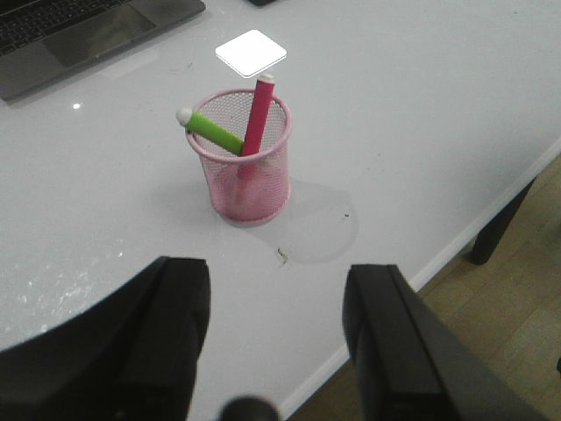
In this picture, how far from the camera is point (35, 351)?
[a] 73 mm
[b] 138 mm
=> a
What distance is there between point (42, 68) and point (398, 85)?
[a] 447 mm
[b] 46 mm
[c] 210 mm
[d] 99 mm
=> a
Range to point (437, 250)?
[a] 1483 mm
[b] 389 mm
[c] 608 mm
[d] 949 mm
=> b
